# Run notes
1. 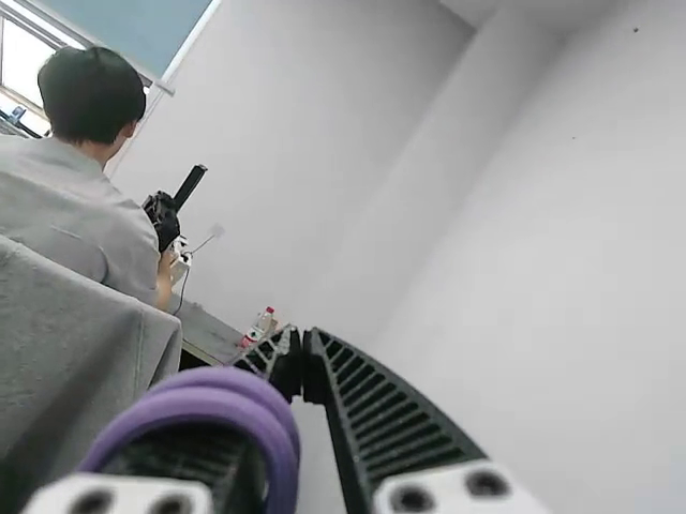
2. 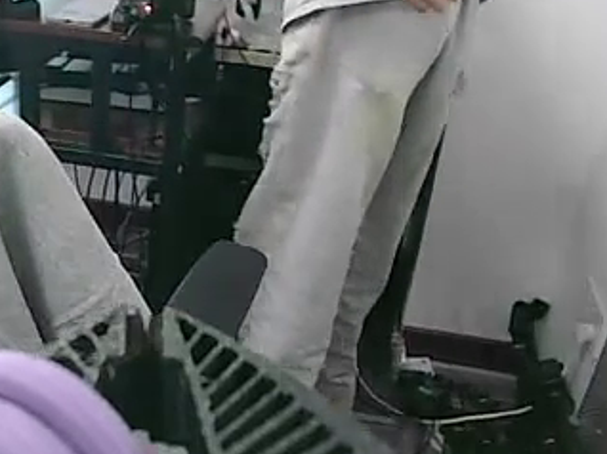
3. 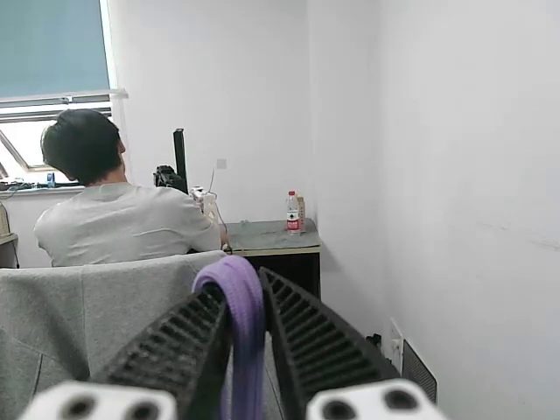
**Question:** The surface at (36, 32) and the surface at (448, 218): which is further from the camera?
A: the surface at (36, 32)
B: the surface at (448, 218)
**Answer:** A

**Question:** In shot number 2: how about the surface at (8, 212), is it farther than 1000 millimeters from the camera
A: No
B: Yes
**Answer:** A

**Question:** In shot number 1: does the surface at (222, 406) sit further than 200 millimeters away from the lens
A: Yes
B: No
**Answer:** B

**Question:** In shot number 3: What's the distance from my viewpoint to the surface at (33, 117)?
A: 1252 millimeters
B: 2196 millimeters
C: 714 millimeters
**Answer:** B

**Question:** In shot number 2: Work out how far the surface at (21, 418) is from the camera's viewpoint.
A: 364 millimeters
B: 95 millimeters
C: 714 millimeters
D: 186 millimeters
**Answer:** B

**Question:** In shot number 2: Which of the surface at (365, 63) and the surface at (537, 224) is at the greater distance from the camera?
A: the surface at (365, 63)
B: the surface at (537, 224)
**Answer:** B

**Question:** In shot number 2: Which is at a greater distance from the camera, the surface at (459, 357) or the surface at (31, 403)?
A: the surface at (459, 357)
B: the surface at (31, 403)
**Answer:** A

